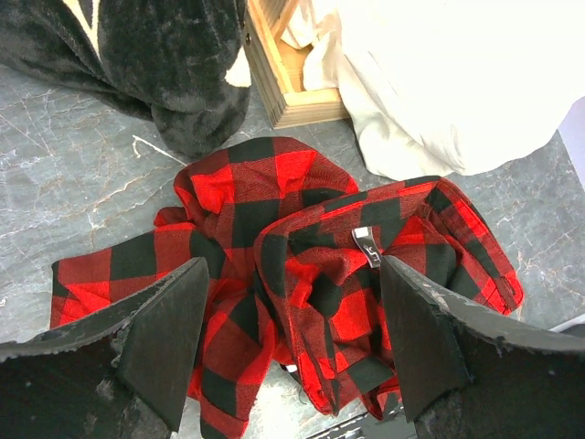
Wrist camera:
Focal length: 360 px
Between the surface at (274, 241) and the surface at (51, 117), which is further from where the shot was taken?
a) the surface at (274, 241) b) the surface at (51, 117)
b
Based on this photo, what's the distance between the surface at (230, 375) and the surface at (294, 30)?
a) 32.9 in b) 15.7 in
b
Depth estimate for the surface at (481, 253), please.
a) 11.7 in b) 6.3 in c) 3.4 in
a
